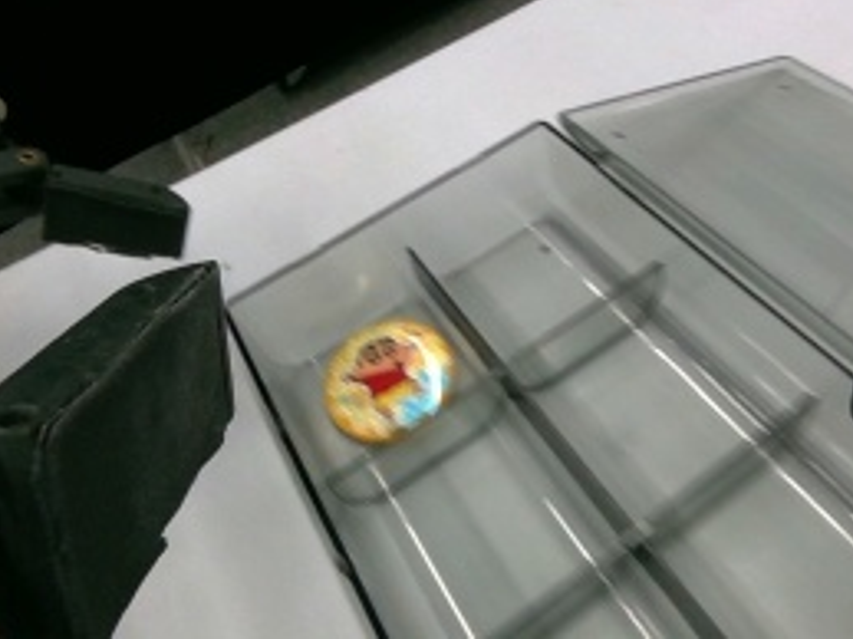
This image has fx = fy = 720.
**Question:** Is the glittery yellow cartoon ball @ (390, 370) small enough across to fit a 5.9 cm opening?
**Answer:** Yes

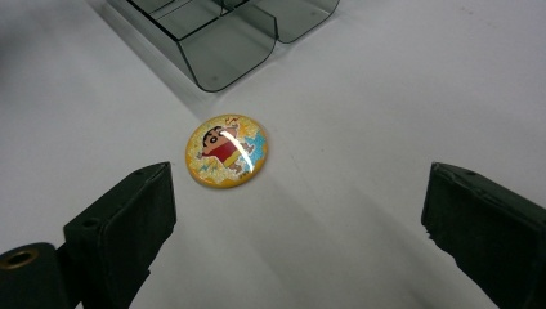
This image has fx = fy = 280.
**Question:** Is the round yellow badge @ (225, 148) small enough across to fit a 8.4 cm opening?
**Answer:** Yes

